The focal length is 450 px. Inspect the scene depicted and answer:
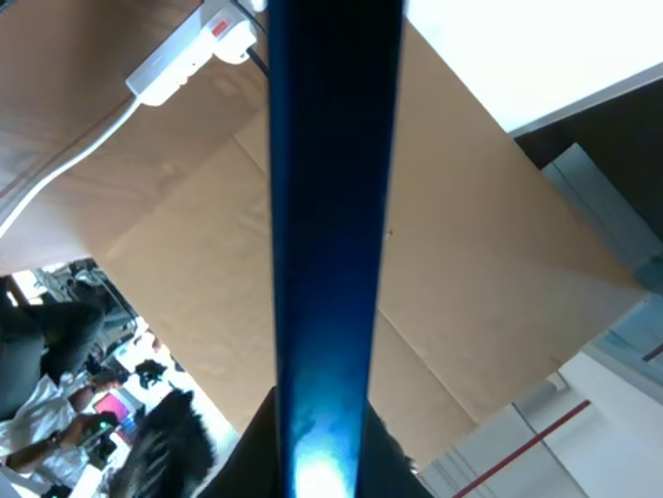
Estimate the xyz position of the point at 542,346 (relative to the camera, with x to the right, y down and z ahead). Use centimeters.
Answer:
(40.1, 18.6, 86.2)

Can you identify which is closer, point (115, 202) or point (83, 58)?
point (83, 58)

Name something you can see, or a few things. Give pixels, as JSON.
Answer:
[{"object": "phone", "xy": [112, 407]}]

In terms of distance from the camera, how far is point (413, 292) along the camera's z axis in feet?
2.892

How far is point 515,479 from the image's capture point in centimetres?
258.5

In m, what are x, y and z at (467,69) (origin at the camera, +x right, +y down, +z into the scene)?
(0.256, -0.337, 0.850)

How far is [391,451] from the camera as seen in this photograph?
0.215ft

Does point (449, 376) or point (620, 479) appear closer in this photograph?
point (449, 376)

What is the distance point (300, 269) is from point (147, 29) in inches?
18.92

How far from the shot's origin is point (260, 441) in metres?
0.067

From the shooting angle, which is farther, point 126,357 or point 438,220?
point 126,357

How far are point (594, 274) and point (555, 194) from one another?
166 mm

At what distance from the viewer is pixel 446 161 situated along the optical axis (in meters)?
0.864

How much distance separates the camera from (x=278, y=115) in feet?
0.144

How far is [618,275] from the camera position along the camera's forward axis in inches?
33.04

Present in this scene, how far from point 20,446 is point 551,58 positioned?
2.142 meters

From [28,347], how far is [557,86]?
1.856 m

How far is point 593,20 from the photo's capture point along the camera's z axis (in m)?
0.564
